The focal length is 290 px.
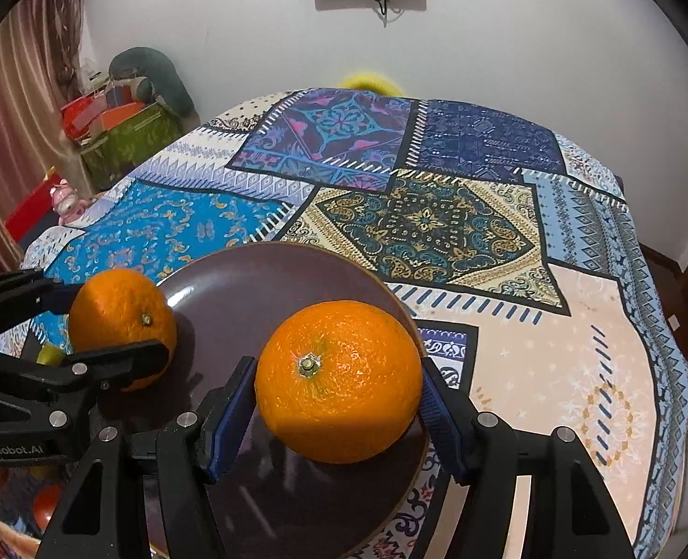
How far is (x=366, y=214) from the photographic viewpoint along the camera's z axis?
266mm

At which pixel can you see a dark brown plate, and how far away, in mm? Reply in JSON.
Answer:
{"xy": [260, 287], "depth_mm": 173}

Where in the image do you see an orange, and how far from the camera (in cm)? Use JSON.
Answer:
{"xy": [120, 320], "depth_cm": 10.3}

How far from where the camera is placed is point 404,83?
3.034 feet

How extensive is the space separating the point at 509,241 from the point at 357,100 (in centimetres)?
32.0

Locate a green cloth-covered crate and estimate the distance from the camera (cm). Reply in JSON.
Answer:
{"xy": [125, 125], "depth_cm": 89.4}

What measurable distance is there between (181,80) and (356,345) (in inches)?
64.06

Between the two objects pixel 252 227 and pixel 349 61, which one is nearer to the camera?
pixel 252 227

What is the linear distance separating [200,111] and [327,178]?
53.72 inches

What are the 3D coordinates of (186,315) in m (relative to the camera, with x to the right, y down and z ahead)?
(-0.103, 0.023, 0.167)

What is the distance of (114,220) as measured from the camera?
0.253 meters

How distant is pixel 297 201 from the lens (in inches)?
11.40

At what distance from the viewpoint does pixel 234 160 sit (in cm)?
32.5

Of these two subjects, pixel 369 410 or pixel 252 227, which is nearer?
pixel 369 410

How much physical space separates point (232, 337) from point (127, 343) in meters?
0.066

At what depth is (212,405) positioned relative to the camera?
3.11 inches

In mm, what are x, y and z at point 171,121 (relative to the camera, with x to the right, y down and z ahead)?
(-895, -848, 1140)

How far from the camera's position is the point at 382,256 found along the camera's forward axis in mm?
219

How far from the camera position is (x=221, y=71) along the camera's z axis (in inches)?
39.07

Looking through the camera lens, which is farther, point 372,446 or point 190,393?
point 190,393

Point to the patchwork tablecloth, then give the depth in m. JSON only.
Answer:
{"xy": [435, 217], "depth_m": 0.256}
